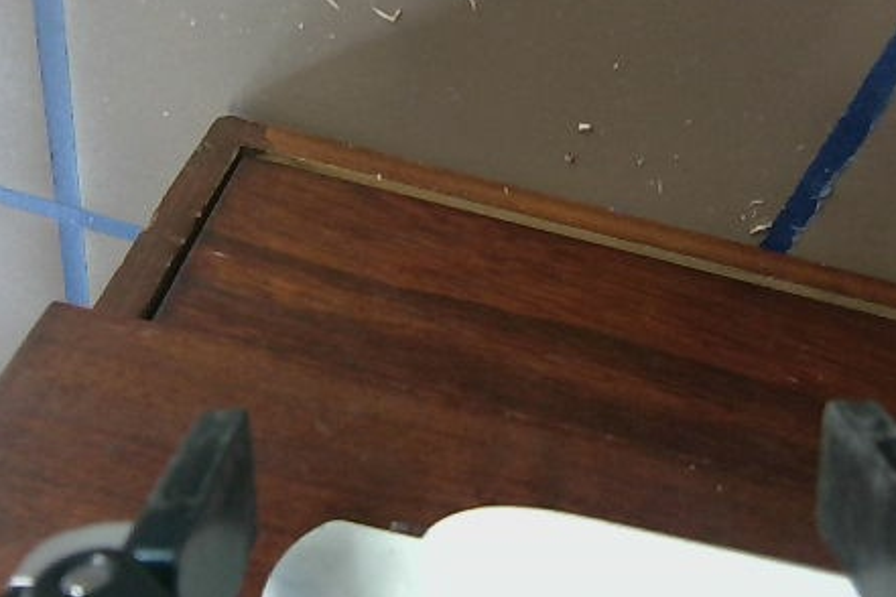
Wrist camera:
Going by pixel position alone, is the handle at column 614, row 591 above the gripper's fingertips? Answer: No.
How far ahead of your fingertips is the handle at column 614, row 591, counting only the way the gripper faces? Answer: 0.6 in more.
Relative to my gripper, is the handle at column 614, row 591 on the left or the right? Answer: Right.
